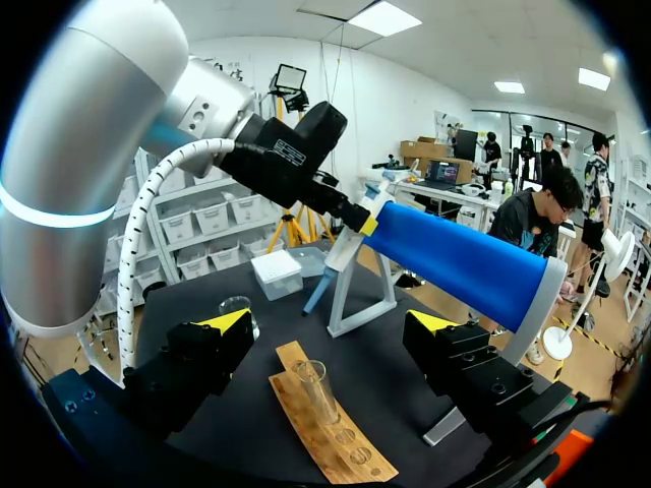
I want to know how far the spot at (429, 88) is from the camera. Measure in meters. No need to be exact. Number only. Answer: 3.0
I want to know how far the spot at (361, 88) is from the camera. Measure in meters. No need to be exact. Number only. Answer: 2.4
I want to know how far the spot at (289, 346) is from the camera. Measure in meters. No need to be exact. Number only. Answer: 0.3
